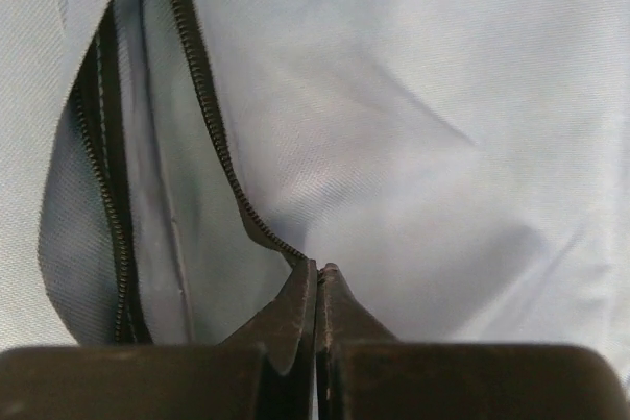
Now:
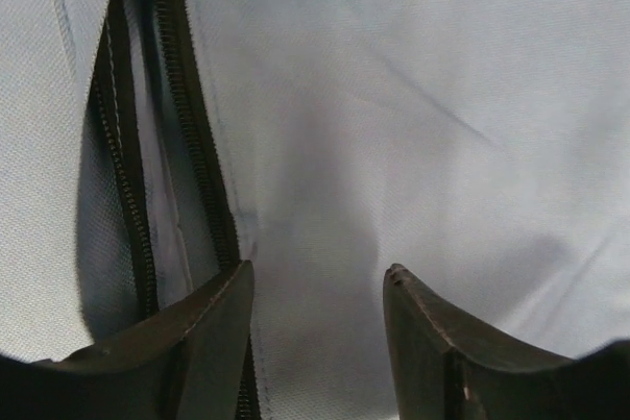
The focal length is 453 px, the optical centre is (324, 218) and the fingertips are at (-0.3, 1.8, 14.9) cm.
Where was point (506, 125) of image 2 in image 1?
[487, 128]
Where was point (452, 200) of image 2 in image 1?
[435, 194]
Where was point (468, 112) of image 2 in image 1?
[453, 116]
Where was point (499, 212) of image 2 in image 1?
[480, 206]
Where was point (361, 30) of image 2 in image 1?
[357, 42]
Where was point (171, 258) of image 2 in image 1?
[159, 253]
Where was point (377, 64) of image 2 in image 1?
[370, 72]
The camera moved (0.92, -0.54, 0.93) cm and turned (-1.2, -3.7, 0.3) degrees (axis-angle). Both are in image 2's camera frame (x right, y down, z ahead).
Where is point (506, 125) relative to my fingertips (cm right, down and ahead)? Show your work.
In image 1: (487, 128)
Lens distortion: small
Without the rotation = (487, 128) rotated by (1.2, 3.7, -0.3) degrees = (521, 115)
Parallax in x = 521 − 506 = 15 px
Pixels from centre = 521 − 324 = 197 px
Depth = (focal length × move right − pixels from centre × move ahead) ÷ parallax = (453 × 0.92 − 197 × 0.93) ÷ 15 = (416.76 − 183.21) ÷ 15 = 233.55 ÷ 15 = 15.6 cm
Right of the camera = (x − centre x) × depth ÷ focal length = (506 − 324) × 15.6 ÷ 453 = 6.3 cm
Down from the camera = (y − centre y) × depth ÷ focal length = (125 − 218) × 15.6 ÷ 453 = -3.2 cm
Offset = (right, down, depth) − fingertips = (6.3, -3.2, 15.6) − (-0.3, 1.8, 14.9) = (6.6, -5.0, 0.7) cm
Between the fingers? no
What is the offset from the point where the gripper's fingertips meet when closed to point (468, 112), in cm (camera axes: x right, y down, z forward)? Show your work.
In image 1: (453, 116)
Lens distortion: small
Without the rotation = (453, 116) rotated by (1.2, 3.7, -0.3) degrees = (485, 103)
Parallax in x = 485 − 468 = 17 px
Pixels from centre = 485 − 324 = 161 px
Depth = (focal length × move right − pixels from centre × move ahead) ÷ parallax = (453 × 0.92 − 161 × 0.93) ÷ 17 = (416.76 − 149.73) ÷ 17 = 267.03 ÷ 17 = 15.7 cm
Right of the camera = (x − centre x) × depth ÷ focal length = (468 − 324) × 15.7 ÷ 453 = 5.0 cm
Down from the camera = (y − centre y) × depth ÷ focal length = (112 − 218) × 15.7 ÷ 453 = -3.7 cm
Offset = (right, down, depth) − fingertips = (5.0, -3.7, 15.7) − (-0.3, 1.8, 14.9) = (5.3, -5.5, 0.8) cm
Between the fingers? no
